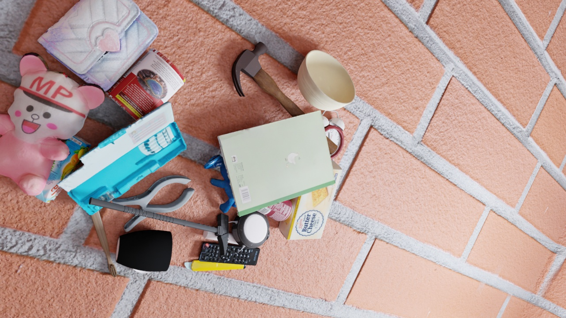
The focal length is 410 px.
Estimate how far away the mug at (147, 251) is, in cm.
84.2
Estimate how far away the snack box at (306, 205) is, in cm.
102.2
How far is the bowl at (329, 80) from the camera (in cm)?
94.9
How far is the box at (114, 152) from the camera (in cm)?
73.8
